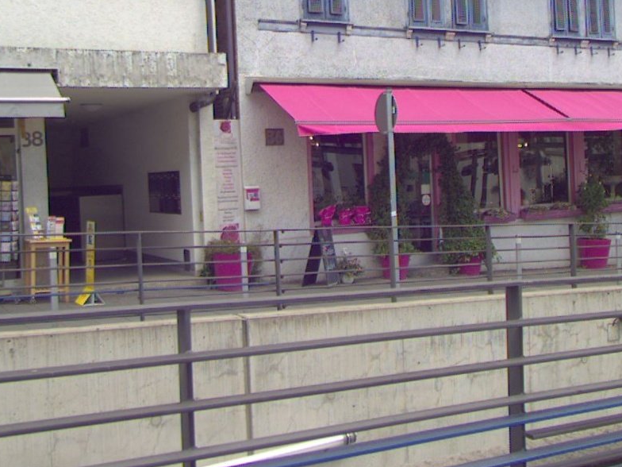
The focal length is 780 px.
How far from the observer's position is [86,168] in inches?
709

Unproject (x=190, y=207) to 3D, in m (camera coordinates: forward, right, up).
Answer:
(12.68, -1.97, 0.41)

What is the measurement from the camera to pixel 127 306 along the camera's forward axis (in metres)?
10.2

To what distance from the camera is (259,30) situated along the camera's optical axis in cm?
1303

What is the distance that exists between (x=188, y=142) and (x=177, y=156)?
1.52 feet

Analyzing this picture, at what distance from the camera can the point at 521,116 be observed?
562 inches

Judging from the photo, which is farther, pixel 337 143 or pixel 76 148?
pixel 337 143

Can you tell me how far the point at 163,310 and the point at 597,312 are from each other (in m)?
5.37

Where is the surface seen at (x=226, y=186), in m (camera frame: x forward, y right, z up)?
(12.93, -1.42, 0.76)

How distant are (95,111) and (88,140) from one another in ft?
6.15

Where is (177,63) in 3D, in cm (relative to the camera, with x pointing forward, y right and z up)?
(1125, -197, 238)

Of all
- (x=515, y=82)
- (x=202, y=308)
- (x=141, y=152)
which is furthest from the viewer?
(x=515, y=82)

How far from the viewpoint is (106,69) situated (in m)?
10.7

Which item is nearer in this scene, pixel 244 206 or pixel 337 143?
pixel 244 206

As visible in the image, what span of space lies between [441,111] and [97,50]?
593 centimetres

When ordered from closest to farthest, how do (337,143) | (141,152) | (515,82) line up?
(141,152)
(515,82)
(337,143)

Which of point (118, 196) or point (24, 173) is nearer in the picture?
point (24, 173)

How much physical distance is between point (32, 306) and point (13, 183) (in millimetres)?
1815

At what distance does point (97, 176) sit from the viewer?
56.3 ft

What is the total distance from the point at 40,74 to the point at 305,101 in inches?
167

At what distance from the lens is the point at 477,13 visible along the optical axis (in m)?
15.4

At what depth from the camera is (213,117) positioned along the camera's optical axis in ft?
41.8

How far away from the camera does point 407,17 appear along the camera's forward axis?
1467 centimetres
